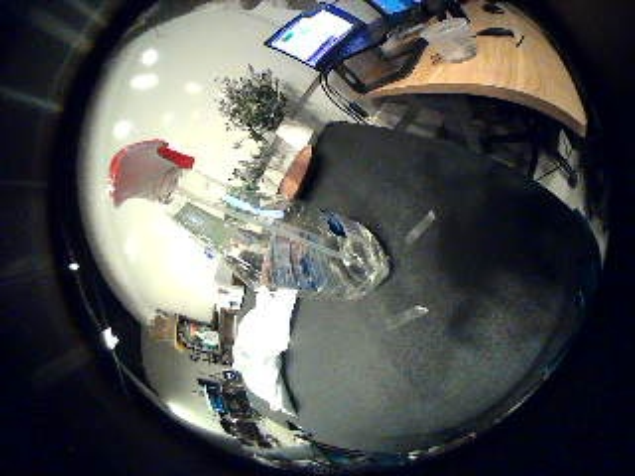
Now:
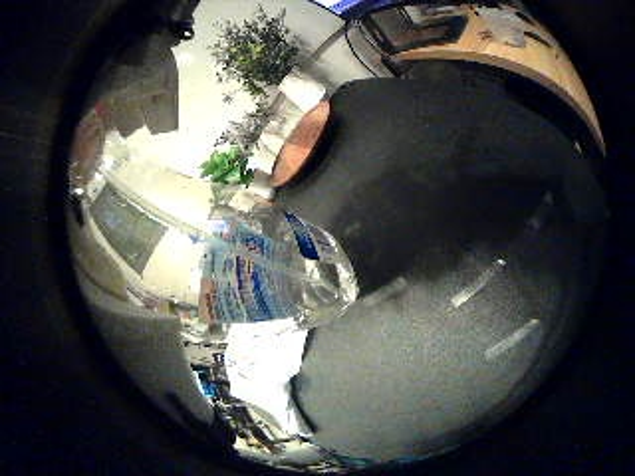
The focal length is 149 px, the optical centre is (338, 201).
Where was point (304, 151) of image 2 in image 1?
[297, 185]
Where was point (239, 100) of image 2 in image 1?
[244, 146]
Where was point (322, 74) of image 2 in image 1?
[311, 115]
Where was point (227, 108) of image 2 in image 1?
[236, 152]
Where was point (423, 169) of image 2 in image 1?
[356, 200]
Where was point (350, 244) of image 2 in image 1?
hidden
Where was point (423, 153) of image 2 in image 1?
[358, 189]
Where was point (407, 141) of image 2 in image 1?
[352, 180]
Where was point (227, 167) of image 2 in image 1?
hidden
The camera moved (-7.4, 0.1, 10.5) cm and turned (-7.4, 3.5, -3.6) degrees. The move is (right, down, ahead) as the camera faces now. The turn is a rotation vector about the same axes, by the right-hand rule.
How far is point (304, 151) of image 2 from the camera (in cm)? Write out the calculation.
Match in image 1: (297, 185)
Lens distortion: small
Without the rotation = (297, 185) rotated by (7.4, -3.5, 3.6) degrees = (288, 162)
Shift in x = 288 - 304 = -16 px
Pixels from centre = 288 - 338 = -50 px
Depth = (focal length * move right - pixels from centre * move ahead) / shift = (149 * (-7.4) - (-50) * 10.5) / (-16) = (-1102.6 - (-525)) / (-16) = -577.6 / (-16) = 36.1 cm
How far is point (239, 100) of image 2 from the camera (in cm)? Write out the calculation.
Match in image 1: (244, 146)
Lens distortion: too large to triangulate
Depth by eye ≈ 39.9 cm
